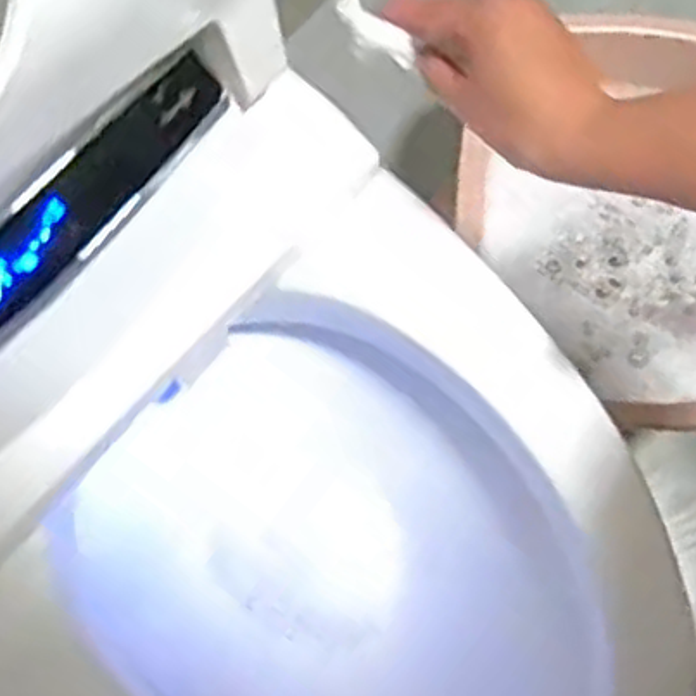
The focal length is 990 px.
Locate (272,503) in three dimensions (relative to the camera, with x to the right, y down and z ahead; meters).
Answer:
(-0.051, 0.106, 0.662)

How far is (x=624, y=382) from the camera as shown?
828 mm

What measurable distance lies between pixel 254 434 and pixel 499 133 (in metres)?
0.27

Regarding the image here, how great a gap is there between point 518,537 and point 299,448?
160 millimetres

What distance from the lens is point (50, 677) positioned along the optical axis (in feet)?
1.82

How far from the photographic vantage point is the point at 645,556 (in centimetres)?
56.3

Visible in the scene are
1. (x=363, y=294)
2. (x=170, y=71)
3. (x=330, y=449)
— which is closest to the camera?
(x=170, y=71)

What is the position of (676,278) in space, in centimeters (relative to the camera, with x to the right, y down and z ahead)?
(28.8, -5.9, 85.9)

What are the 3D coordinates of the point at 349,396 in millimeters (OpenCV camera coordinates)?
(2, 35, 686)

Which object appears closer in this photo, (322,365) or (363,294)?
(363,294)

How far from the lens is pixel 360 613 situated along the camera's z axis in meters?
0.64

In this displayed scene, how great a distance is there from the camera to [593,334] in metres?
0.83

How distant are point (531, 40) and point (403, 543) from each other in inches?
13.09

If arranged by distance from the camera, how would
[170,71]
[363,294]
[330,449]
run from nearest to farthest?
[170,71] < [363,294] < [330,449]

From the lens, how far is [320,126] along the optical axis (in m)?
0.63

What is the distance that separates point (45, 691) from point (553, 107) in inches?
16.41

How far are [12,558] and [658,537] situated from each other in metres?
0.38

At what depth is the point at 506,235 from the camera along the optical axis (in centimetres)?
87.3

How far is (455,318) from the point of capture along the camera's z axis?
0.61 meters

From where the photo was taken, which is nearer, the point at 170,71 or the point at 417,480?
the point at 170,71

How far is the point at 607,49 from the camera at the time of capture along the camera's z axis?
0.85 m

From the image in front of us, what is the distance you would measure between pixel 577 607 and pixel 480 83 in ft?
1.08

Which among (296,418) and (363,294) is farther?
(296,418)
